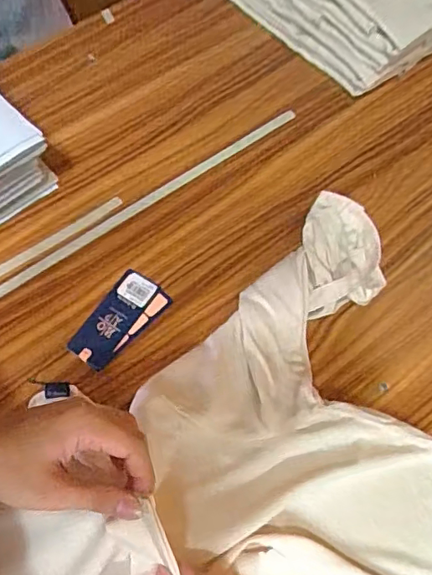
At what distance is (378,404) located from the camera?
0.58 m

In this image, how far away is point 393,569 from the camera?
49.5 cm

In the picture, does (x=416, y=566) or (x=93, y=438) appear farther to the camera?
(x=416, y=566)

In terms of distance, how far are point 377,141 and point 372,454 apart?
396 millimetres

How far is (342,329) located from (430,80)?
1.277ft

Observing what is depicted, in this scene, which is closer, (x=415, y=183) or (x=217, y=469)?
(x=217, y=469)

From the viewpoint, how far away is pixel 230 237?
0.64 m

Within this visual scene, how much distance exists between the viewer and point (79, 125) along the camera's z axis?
68.3 cm

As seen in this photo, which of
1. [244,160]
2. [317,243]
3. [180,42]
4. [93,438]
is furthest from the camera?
[180,42]

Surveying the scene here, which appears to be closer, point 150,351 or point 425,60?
point 150,351

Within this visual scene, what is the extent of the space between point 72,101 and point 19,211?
0.593 feet

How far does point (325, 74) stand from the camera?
0.79 m

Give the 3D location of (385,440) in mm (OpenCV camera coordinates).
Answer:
(157, 151, 542)

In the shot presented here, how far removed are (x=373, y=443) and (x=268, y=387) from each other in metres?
0.11

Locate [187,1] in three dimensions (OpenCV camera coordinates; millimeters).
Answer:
(-50, -384, 805)

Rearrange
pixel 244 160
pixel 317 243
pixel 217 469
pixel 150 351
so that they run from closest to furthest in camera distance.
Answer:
1. pixel 217 469
2. pixel 150 351
3. pixel 317 243
4. pixel 244 160

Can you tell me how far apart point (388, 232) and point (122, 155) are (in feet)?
1.06

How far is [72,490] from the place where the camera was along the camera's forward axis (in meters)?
0.33

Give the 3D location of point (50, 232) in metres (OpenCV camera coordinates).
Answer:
(-0.192, -0.061, 0.604)

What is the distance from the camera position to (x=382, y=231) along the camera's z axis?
0.68 metres

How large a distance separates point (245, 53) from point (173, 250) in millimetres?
321

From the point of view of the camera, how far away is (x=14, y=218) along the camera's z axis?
23.44 inches

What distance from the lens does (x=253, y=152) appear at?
2.311 feet
